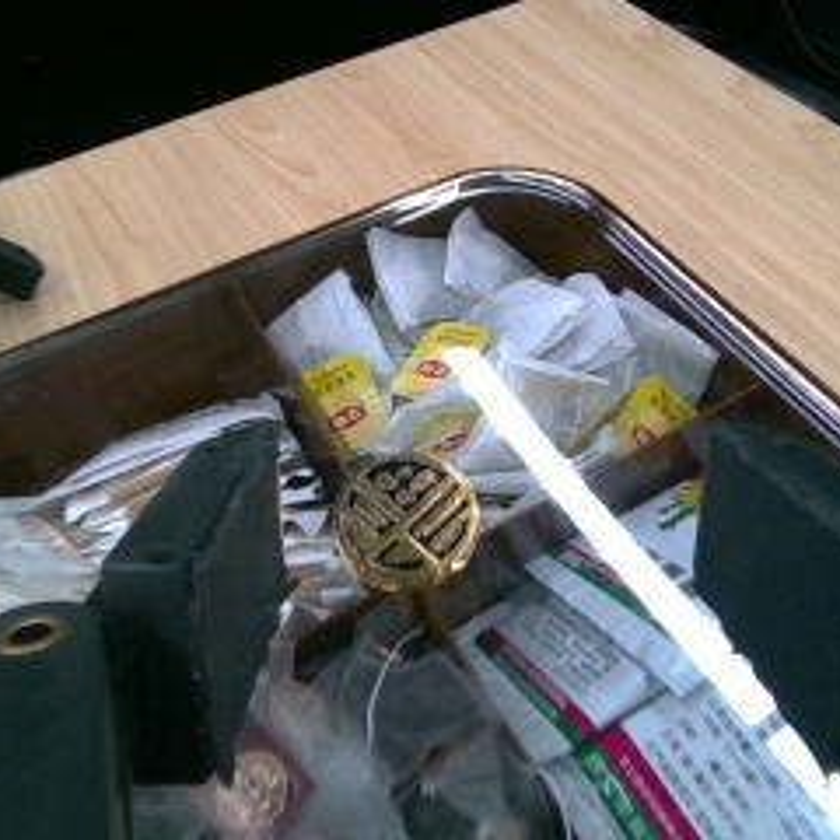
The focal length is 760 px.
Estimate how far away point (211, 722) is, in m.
0.07
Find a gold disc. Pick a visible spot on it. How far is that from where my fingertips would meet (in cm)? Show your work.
Where the fingertips would meet: at (486, 464), depth ≈ 11.2 cm
Gold disc: at (407, 502), depth ≈ 17.7 cm
Forward = object depth − fingertip depth = 17.7 − 11.2 = 6.5 cm
Right of the fingertips ≈ -1.3 cm
Down from the fingertips ≈ 1.3 cm
Distance = √(forward² + right² + down²) = √(6.5² + (-1.3)² + 1.3²) = 6.8 cm
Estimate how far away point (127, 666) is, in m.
0.07
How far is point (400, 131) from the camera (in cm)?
40.9
